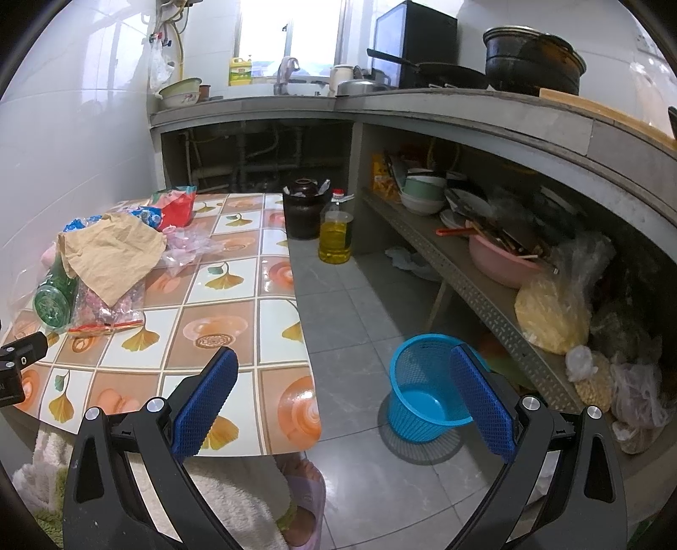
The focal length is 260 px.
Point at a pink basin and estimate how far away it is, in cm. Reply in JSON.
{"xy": [499, 260], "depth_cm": 50.6}
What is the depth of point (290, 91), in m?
1.339
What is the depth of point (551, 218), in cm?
57.0
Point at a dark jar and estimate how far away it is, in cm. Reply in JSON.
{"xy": [301, 212], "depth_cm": 127.7}
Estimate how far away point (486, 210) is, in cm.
72.4
